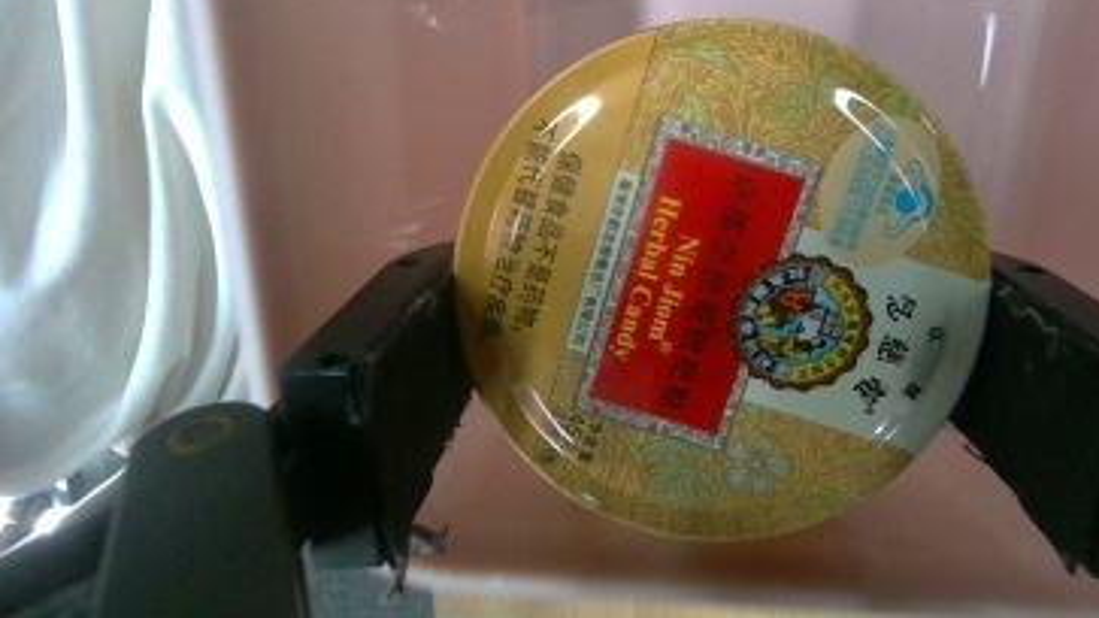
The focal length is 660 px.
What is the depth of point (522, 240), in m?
0.083
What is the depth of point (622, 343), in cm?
8.5
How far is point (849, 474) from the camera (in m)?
0.087
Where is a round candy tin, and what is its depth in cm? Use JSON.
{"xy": [725, 249], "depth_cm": 8.1}
